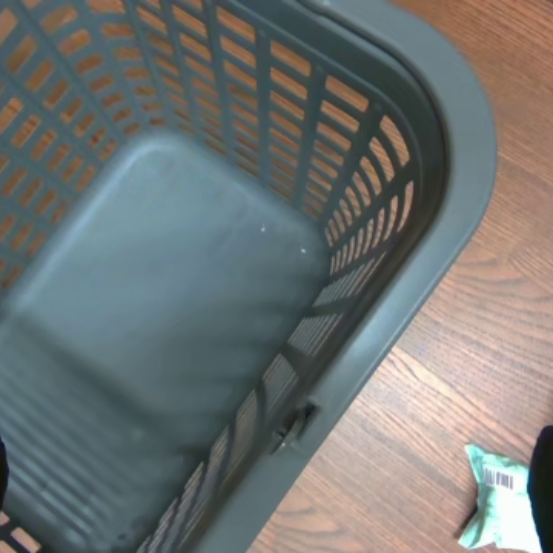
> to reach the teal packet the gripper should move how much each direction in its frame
0.204m right, 0.298m down and 0.213m forward, relative to the hand.
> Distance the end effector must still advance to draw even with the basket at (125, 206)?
It's 0.396m.
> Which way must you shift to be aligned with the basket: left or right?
Left, as far as I can tell.
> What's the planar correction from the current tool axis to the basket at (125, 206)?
To center the basket at (125, 206) on the tool axis, the gripper moves 0.130m left and 0.078m down.
